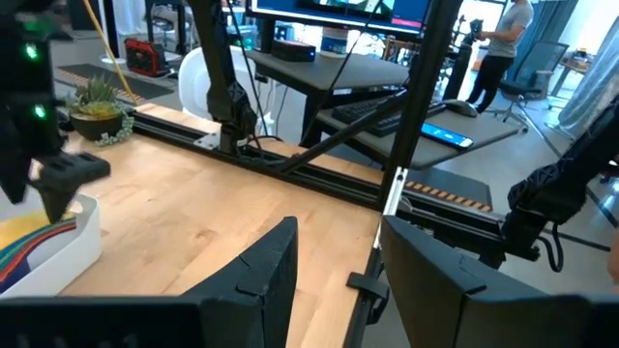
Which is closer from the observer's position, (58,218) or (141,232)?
(58,218)

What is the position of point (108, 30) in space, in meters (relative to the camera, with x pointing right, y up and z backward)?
(-2.499, 1.802, -3.804)

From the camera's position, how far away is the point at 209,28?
51.8 centimetres

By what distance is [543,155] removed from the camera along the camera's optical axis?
3.497 meters

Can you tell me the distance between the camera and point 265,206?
587 millimetres

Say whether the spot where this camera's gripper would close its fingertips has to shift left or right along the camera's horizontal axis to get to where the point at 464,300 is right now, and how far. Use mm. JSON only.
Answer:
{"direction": "right", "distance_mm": 18}

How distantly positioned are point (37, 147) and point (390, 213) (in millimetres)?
486

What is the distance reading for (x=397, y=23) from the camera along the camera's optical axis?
118.1 centimetres

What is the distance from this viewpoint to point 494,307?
0.163ft

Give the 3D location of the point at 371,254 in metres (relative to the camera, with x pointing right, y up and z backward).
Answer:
(0.099, -0.129, -0.519)

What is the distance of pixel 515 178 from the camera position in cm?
281.4

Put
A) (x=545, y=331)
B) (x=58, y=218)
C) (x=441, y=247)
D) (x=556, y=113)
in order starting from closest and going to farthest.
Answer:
1. (x=545, y=331)
2. (x=441, y=247)
3. (x=58, y=218)
4. (x=556, y=113)

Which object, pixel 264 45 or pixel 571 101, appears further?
pixel 571 101

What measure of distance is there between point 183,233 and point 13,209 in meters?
0.208

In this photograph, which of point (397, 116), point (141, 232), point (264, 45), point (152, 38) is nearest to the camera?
point (141, 232)

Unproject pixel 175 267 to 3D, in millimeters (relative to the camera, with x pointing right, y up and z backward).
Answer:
(-191, -126, -436)

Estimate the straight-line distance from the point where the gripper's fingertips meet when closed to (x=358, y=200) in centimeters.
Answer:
53.3

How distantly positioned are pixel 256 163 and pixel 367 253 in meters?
0.310

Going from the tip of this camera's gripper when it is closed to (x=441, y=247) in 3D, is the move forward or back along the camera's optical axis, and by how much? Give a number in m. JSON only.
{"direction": "back", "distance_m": 0.033}

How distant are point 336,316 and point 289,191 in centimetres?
28.9

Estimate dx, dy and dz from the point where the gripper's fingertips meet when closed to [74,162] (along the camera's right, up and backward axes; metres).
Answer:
(-0.252, 0.033, -0.206)

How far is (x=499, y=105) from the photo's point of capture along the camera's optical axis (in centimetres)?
404.3

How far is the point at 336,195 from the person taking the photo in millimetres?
646

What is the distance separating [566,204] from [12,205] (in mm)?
793

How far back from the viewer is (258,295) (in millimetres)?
57

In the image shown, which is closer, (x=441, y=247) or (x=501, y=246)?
(x=441, y=247)

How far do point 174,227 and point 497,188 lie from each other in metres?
2.721
